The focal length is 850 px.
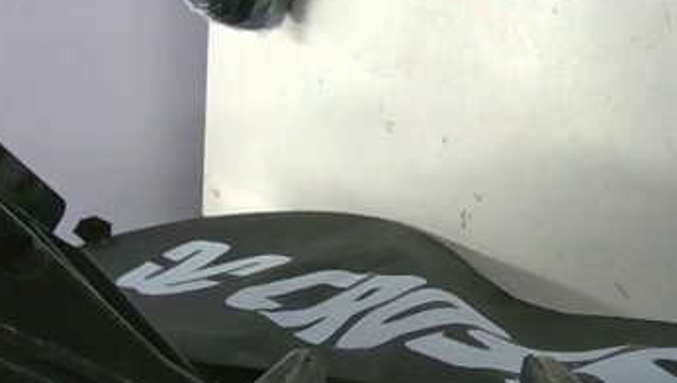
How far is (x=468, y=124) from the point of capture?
1.358 ft

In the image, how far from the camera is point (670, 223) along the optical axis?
30.5cm

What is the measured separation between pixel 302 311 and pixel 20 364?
12.0 centimetres

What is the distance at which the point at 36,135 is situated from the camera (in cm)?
71.9

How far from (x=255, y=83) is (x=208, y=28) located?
0.14 metres

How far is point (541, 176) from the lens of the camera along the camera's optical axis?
36.8 cm

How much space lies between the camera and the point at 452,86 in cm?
42.3

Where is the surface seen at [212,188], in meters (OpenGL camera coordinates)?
(-0.102, 0.001, -0.724)

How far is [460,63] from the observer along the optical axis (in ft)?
1.36

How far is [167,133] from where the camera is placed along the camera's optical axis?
2.537ft

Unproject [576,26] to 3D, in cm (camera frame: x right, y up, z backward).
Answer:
(9.8, 6.8, -34.6)

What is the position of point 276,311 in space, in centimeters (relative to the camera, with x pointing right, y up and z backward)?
(-1.9, -4.0, -27.9)

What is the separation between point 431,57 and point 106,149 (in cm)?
39.9

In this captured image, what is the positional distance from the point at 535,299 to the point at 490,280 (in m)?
0.03

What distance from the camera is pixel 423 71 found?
444 millimetres

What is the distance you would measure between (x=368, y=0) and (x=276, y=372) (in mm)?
385

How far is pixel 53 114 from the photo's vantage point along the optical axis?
2.365 feet

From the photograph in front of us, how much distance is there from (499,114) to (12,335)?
0.27m
